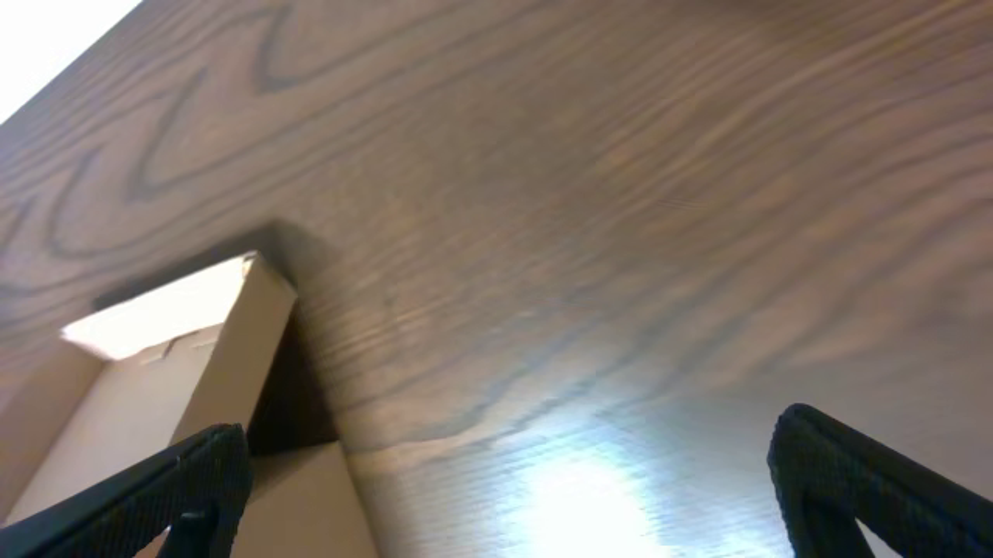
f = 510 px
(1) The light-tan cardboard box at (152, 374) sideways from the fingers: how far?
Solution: 23.4 cm left
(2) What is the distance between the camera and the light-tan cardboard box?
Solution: 34.3 cm
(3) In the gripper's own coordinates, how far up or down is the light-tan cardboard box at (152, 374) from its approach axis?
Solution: 13.2 cm down
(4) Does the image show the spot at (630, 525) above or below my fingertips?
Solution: below
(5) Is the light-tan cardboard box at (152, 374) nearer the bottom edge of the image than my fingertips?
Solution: no
